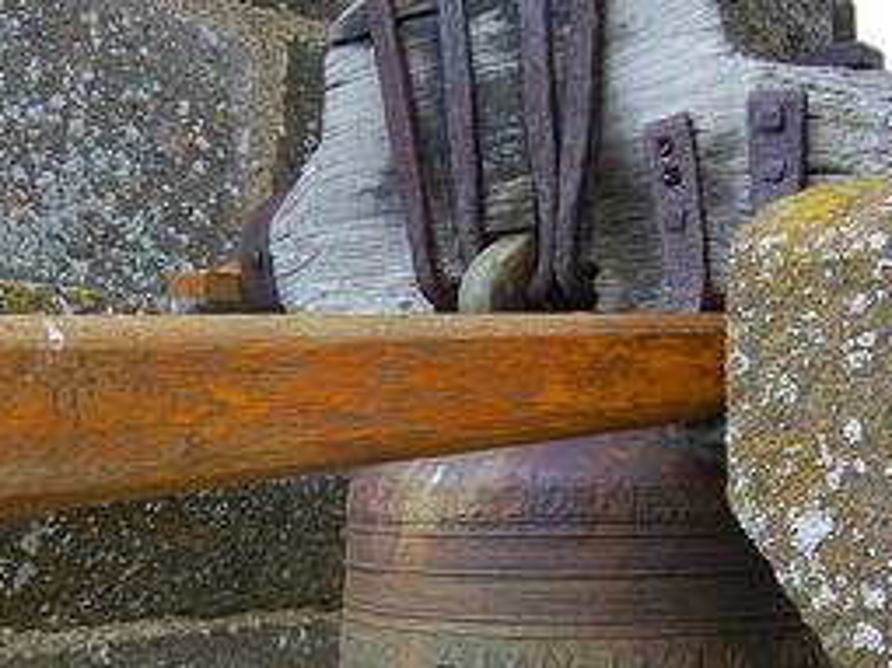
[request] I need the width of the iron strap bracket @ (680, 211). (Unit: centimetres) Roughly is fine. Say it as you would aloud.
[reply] three centimetres
